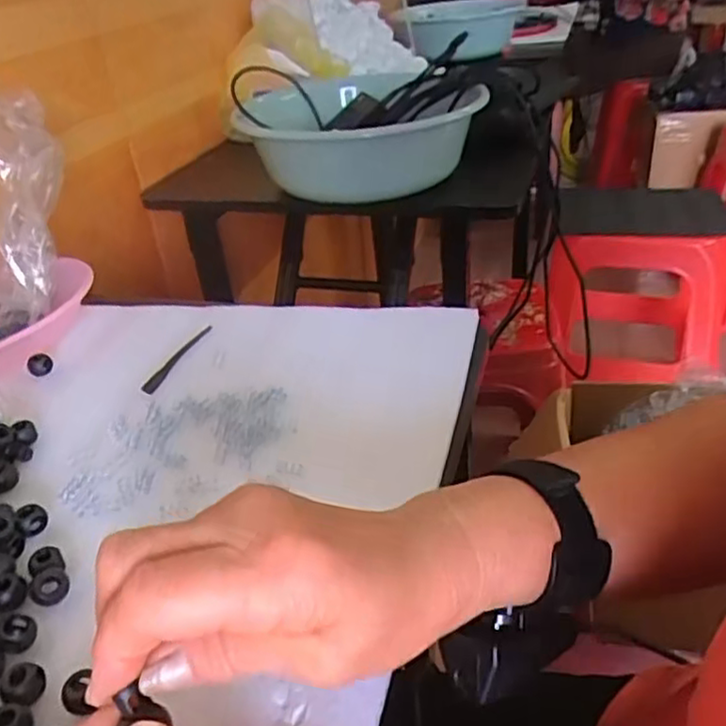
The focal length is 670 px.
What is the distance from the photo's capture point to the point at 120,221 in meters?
0.87

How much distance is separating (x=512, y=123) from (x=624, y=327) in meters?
1.00

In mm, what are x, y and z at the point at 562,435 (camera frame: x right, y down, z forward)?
(214, 78, 724)

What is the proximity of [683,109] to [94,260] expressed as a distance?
1840mm

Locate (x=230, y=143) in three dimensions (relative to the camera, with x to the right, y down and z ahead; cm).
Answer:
(-19.6, -32.6, 100.3)

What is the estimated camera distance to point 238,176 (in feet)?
3.38

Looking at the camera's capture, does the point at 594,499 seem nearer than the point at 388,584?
No

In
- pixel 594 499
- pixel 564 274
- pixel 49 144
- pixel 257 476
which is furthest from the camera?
pixel 564 274

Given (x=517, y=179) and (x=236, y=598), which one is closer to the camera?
(x=236, y=598)

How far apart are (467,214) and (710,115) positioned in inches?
69.63

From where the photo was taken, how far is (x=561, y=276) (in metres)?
1.45

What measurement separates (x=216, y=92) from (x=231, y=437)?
0.70 meters

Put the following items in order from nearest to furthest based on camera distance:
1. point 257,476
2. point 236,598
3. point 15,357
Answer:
point 236,598
point 257,476
point 15,357

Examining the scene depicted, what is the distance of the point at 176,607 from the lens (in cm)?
20.4

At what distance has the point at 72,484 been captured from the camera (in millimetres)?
402

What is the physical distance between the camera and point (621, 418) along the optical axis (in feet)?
2.38

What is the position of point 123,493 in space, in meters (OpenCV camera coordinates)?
(-0.140, 0.076, 0.394)

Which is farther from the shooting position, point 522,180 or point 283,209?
point 522,180

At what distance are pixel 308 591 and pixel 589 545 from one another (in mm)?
147

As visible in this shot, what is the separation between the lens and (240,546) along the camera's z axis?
21.0 centimetres

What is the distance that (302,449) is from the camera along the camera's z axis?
1.382 ft

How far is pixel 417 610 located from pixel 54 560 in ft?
0.68

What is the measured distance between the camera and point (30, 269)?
1.853ft
